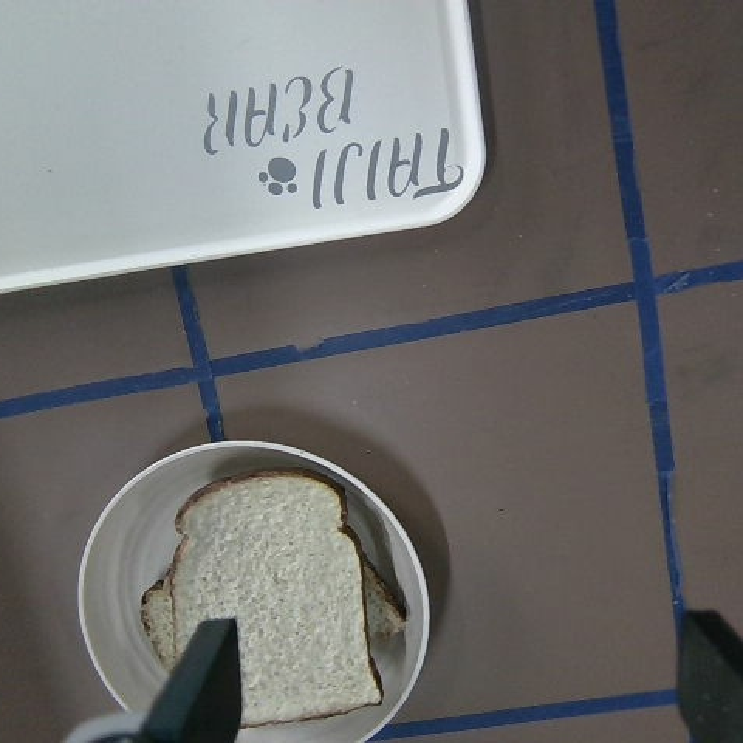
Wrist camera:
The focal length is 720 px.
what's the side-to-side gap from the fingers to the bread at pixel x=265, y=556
Left 8.5cm.
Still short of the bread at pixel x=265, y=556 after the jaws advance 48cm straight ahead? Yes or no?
No.
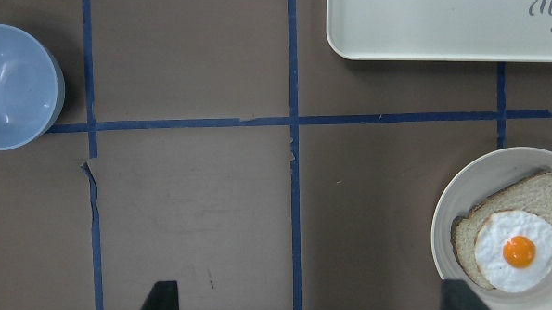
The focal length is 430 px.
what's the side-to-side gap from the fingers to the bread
Right 28.5cm.
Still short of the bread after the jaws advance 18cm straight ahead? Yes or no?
Yes.
